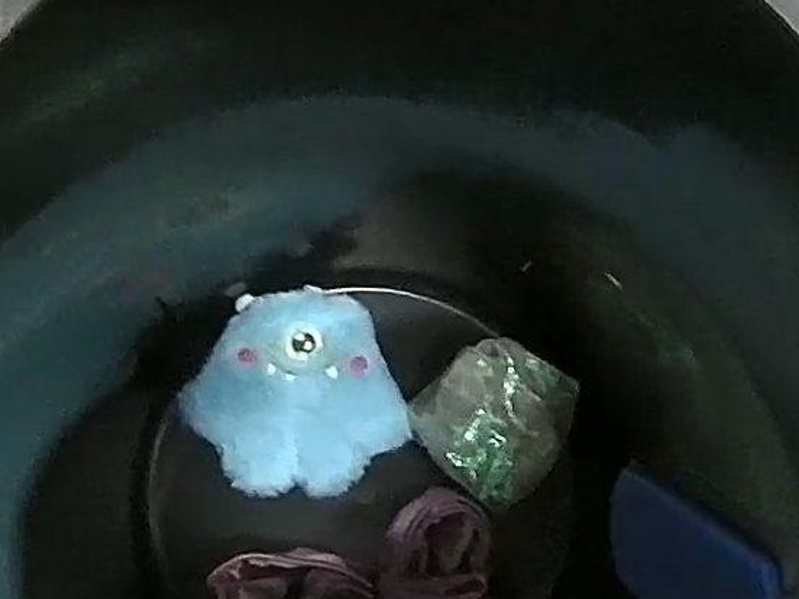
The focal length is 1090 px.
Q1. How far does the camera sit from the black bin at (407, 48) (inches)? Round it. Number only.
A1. 12

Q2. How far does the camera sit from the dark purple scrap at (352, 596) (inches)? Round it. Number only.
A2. 16

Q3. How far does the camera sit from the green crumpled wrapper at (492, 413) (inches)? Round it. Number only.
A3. 16

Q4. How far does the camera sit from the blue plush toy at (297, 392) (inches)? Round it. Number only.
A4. 17

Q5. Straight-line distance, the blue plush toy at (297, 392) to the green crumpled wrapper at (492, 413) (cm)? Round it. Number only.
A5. 8

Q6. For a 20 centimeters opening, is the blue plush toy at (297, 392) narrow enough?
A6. Yes

